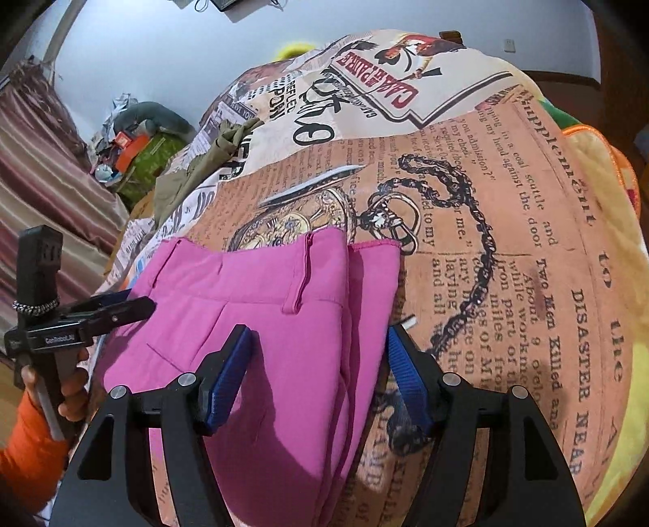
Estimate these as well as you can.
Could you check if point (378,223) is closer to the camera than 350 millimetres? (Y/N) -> Y.
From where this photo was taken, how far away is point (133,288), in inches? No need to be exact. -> Maybe 8 inches.
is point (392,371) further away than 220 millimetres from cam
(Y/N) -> N.
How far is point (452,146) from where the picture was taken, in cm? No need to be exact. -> Roughly 17 centimetres.
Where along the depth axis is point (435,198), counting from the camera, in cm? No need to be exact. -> The camera is 16 centimetres from point (435,198).
